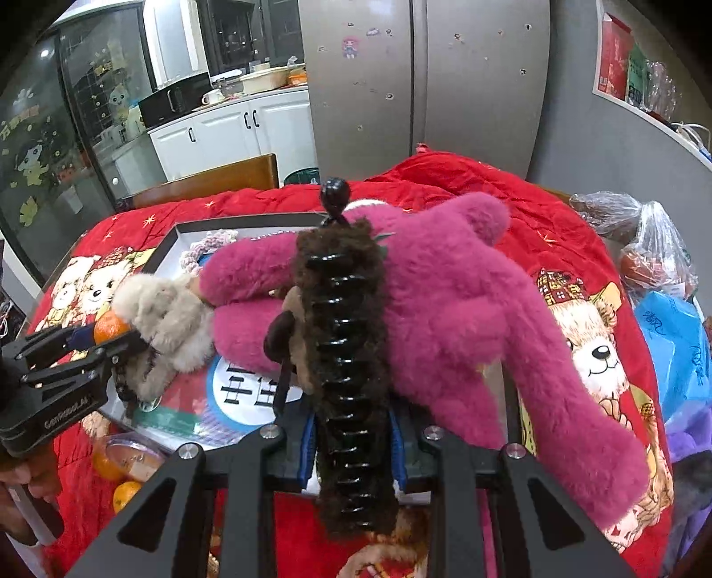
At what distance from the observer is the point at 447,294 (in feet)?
0.278

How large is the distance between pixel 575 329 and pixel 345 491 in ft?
0.650

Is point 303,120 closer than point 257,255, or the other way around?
point 257,255

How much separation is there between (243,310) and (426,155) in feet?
0.950

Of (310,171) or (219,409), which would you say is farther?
(310,171)

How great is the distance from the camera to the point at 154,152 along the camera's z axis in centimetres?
146.0

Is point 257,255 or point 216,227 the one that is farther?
point 216,227

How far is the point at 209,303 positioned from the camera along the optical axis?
166 mm

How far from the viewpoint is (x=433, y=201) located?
0.946 ft

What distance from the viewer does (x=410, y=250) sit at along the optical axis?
8.9cm

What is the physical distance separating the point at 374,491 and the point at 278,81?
177.0 cm

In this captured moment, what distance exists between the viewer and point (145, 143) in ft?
4.417

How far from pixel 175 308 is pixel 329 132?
3.360 ft

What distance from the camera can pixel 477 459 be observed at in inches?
2.58

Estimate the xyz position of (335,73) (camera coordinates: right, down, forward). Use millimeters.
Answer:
(-54, -830, 706)

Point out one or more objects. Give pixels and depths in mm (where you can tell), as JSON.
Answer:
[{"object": "clear lidded cup", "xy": [131, 454]}, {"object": "brown furry hair clip", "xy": [347, 365], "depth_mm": 82}, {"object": "pink plush", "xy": [445, 311]}]

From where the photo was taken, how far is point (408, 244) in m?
0.089

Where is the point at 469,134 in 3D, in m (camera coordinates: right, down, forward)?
(0.442, -0.645, 0.800)
